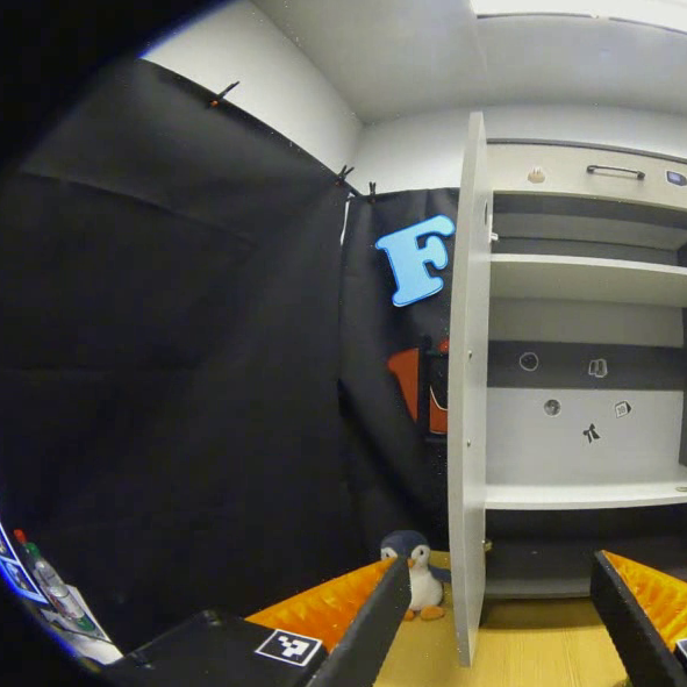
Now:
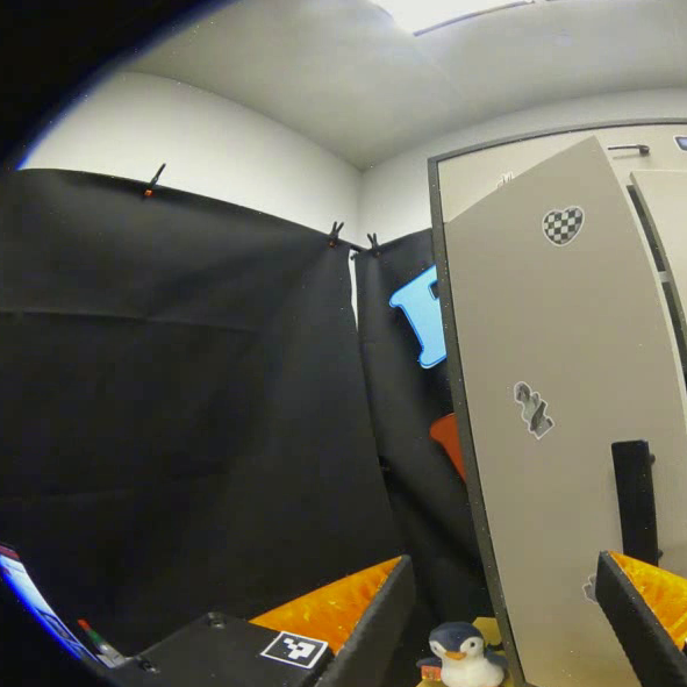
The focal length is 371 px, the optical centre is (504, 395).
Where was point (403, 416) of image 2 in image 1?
[365, 345]
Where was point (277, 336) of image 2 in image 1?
[274, 254]
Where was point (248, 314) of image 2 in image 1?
[255, 228]
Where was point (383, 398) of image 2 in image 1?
[349, 328]
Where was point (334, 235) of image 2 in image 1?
[341, 176]
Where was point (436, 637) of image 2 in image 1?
[389, 543]
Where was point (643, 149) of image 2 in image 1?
[641, 173]
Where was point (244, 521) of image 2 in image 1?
[208, 421]
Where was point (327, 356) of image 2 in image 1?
[310, 281]
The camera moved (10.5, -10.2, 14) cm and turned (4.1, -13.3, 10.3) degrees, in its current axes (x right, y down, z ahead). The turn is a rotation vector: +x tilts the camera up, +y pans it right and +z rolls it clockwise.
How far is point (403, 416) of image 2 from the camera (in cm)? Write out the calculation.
Match in image 1: (365, 345)
Lens distortion: too large to triangulate
Depth by eye ≈ 106.0 cm
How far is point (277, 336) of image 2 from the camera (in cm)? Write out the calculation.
Match in image 1: (274, 254)
Lens distortion: too large to triangulate
Depth by eye ≈ 83.4 cm
